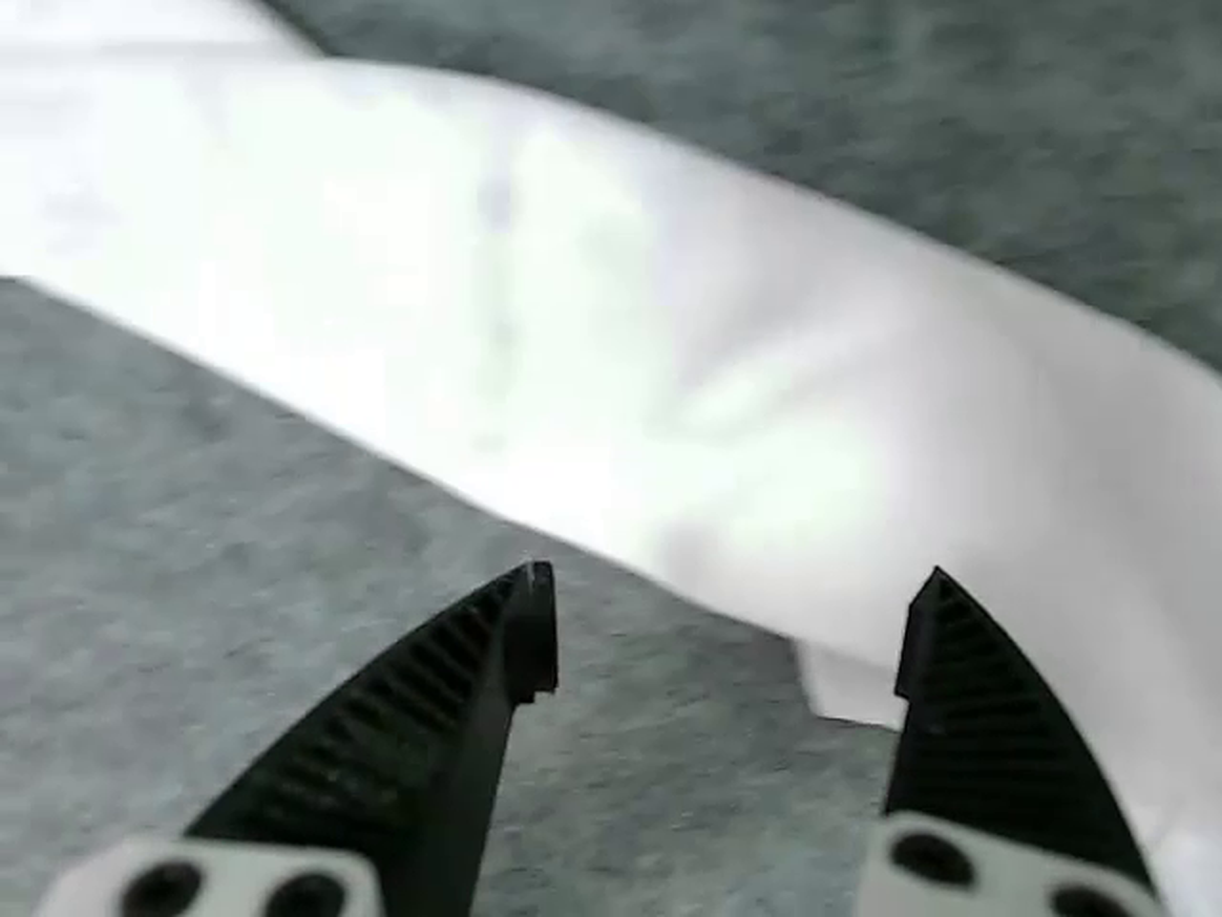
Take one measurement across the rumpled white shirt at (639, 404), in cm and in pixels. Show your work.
True size ≈ 9.2 cm
Edge pixels: (566, 539), (764, 177)
Size in the image = √((764 - 566)² + (539 - 177)²) = 413 px
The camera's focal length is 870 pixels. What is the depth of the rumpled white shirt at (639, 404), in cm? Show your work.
Depth = focal length · true size / size in the image = 870 · 9.2 / 413 = 19.4 cm
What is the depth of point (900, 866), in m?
0.07
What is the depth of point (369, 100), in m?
0.17
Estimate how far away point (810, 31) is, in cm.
16.3
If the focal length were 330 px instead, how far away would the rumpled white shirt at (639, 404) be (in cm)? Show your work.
Depth = focal length · true size / size in the image = 330 · 9.2 / 413 = 7.4 cm
